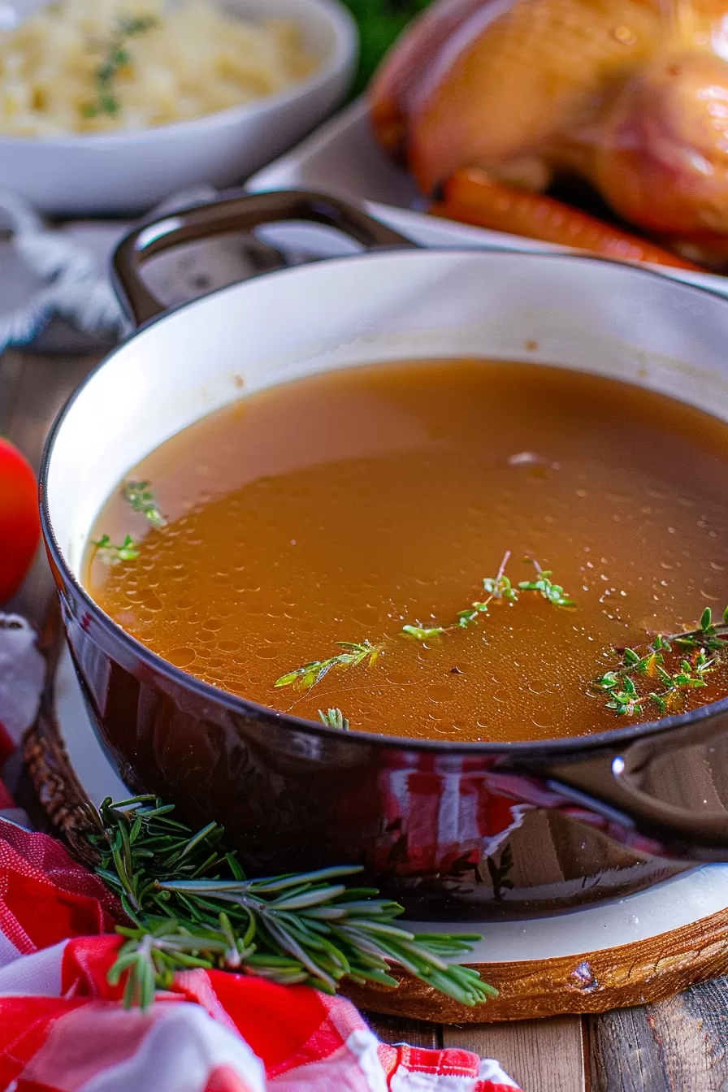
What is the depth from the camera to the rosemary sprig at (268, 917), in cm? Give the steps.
Edges: (108, 981), (488, 984)
Actual size across the line of sight ≈ 10.6 cm
Apparent size = sqrt((488 - 108)^2 + (984 - 981)^2) = 380 px
Focal length ≈ 2250 px
Depth = focal length * actual size / apparent size = 2250 * 10.6 / 380 = 62.8 cm
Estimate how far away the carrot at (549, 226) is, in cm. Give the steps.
Edges: (433, 204), (700, 270)
Actual size across the line of sight ≈ 12.8 cm
Apparent size = sqrt((700 - 433)^2 + (270 - 204)^2) = 275 px
Depth = focal length * actual size / apparent size = 2250 * 12.8 / 275 = 104.7 cm
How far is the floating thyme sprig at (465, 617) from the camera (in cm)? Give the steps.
Edges: (402, 633), (510, 554)
Actual size across the line of sight ≈ 4.2 cm
Apparent size = sqrt((510 - 402)^2 + (633 - 554)^2) = 134 px
Depth = focal length * actual size / apparent size = 2250 * 4.2 / 134 = 70.5 cm
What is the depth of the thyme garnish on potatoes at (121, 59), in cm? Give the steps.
Edges: (135, 12), (86, 118)
Actual size across the line of sight ≈ 6.6 cm
Apparent size = sqrt((135 - 86)^2 + (118 - 12)^2) = 117 px
Depth = focal length * actual size / apparent size = 2250 * 6.6 / 117 = 126.9 cm
